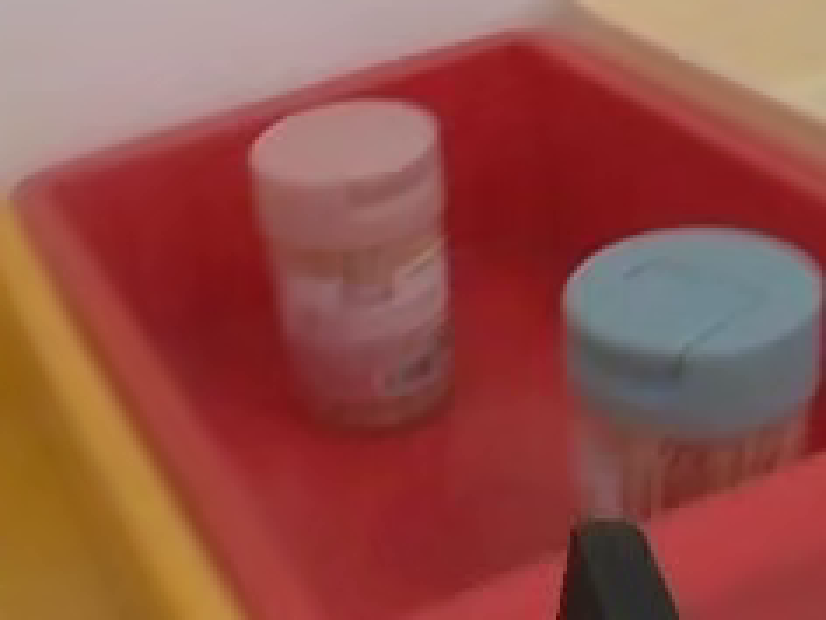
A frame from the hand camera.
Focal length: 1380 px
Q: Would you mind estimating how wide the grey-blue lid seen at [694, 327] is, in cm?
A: 4.9
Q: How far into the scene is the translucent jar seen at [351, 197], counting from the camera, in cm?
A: 35.8
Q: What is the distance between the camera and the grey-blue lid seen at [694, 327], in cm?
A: 27.5
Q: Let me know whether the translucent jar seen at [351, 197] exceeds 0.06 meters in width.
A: No.
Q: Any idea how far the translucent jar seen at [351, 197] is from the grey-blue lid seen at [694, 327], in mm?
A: 111
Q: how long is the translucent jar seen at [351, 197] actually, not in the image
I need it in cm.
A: 9.2
